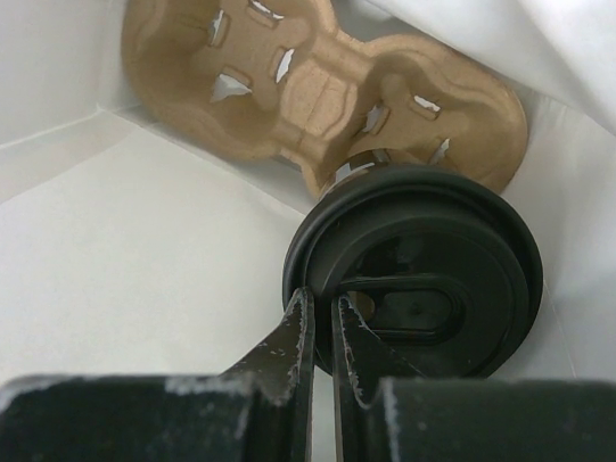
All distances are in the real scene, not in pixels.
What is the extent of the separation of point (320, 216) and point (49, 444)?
11.4cm

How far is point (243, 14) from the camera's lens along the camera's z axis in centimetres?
25.6

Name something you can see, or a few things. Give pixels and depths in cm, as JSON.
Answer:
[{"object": "brown cardboard cup carrier", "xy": [303, 88], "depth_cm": 23.2}, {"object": "takeout coffee cup", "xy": [438, 291], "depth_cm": 14.6}]

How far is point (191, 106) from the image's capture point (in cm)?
26.2

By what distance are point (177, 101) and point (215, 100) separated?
0.072 feet

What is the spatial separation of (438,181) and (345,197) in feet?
0.097

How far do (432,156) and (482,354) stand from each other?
13.7cm

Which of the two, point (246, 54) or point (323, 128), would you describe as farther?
point (246, 54)

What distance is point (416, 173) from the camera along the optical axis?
5.45 inches

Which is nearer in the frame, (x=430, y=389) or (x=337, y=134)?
(x=430, y=389)

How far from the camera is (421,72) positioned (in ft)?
0.723

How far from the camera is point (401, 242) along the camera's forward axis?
13.9 centimetres

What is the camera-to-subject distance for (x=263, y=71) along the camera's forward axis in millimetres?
266

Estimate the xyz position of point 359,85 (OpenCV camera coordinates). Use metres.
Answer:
(0.026, -0.072, 0.222)

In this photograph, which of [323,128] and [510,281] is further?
[323,128]

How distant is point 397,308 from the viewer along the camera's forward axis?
5.90 inches

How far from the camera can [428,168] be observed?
139 mm

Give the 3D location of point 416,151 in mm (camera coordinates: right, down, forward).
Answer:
(62, -45, 254)
